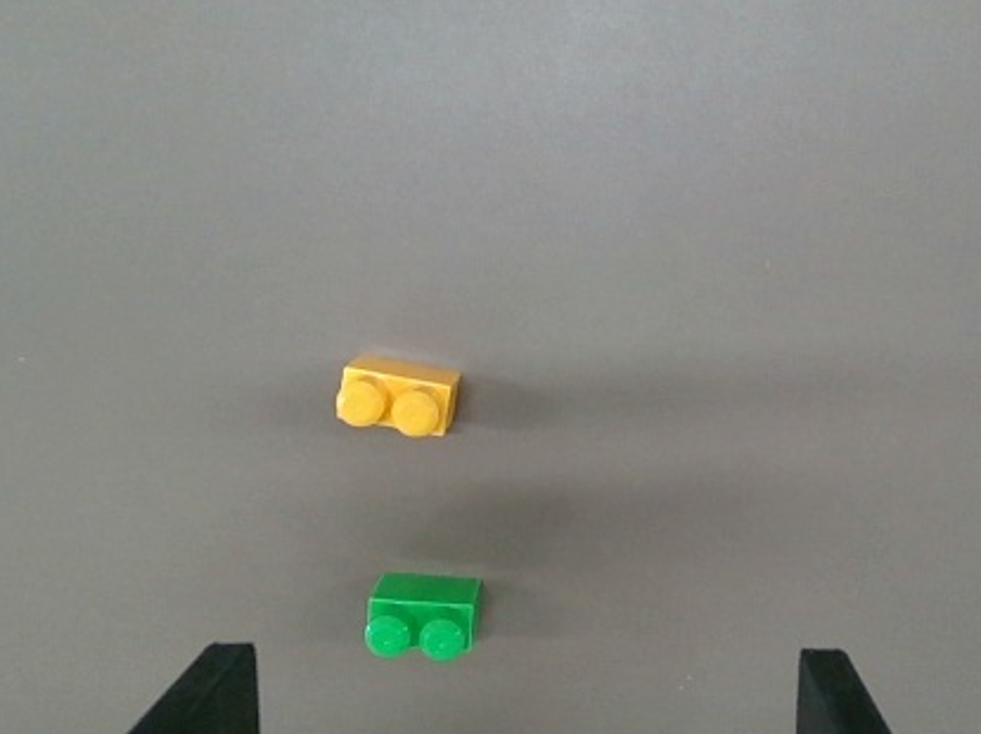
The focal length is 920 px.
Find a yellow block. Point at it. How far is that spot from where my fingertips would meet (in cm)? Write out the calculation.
Where the fingertips would meet: at (532, 669), depth ≈ 16.4 cm
Yellow block: at (406, 396), depth ≈ 51.4 cm
Ahead = object depth − fingertip depth = 51.4 − 16.4 = 35.0 cm
Right of the fingertips ≈ -9.3 cm
Down from the fingertips ≈ -2.1 cm
Total distance = √(ahead² + right² + down²) = √(35.0² + (-9.3)² + (-2.1)²) = 36.3 cm
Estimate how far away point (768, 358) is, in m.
0.563
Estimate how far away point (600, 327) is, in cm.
56.0
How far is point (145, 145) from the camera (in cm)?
54.1
